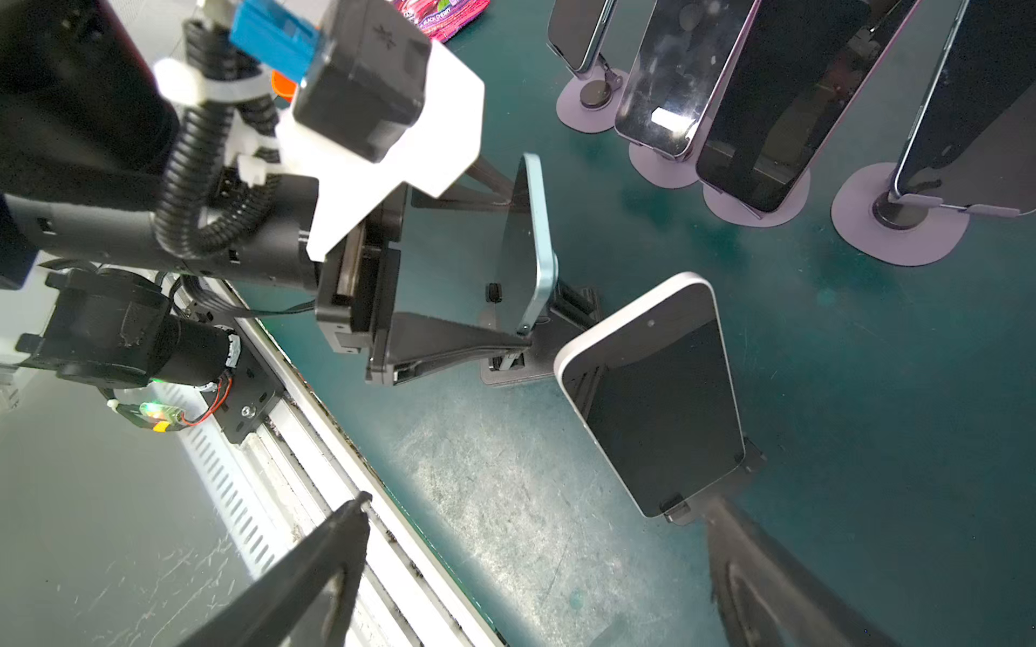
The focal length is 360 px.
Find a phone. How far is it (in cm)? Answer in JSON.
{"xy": [642, 373], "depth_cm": 15.8}
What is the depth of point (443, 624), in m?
0.282
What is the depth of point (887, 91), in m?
0.320
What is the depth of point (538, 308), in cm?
16.6
